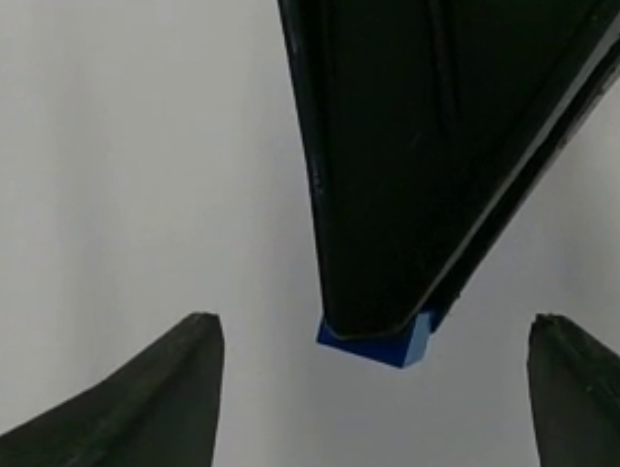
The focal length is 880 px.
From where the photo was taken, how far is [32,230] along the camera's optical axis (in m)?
0.334

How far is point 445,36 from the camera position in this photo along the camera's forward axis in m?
0.133

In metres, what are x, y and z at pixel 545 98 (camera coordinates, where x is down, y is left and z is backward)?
(-0.021, -0.036, -0.130)

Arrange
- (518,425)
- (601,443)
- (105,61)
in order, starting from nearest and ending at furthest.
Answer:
(601,443) < (518,425) < (105,61)

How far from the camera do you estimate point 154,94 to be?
333 millimetres

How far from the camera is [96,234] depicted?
32.6cm

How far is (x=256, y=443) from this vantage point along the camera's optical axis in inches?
11.54

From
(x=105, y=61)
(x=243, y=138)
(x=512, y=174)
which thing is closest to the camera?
(x=512, y=174)

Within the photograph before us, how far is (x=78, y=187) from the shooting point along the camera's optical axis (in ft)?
1.091

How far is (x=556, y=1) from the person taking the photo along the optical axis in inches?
5.13

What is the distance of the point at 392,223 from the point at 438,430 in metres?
0.157

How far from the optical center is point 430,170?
0.136 m

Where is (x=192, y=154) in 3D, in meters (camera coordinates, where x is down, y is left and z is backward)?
(-0.029, 0.042, -0.323)

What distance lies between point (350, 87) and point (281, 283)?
0.555 feet

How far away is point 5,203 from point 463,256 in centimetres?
23.7

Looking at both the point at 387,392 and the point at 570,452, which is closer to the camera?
the point at 570,452

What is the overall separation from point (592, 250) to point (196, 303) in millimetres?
136

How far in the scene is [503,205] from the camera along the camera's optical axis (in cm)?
15.1

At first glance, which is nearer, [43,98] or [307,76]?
[307,76]

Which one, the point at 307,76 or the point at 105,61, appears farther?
the point at 105,61

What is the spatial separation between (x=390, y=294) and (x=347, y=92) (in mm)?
33

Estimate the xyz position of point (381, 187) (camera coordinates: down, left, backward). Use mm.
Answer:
(-7, -11, -138)

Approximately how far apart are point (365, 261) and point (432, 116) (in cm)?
2.5
